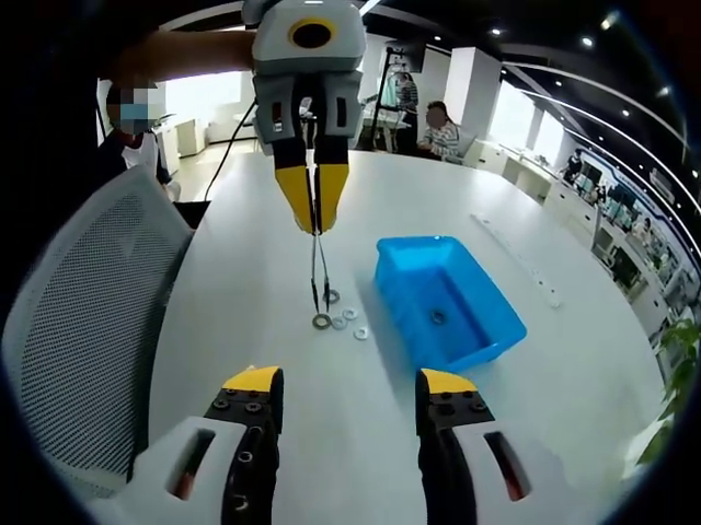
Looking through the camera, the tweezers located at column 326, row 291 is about 264 mm away.
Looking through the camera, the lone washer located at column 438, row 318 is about 251 mm away.
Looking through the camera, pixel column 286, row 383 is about 180 mm away.
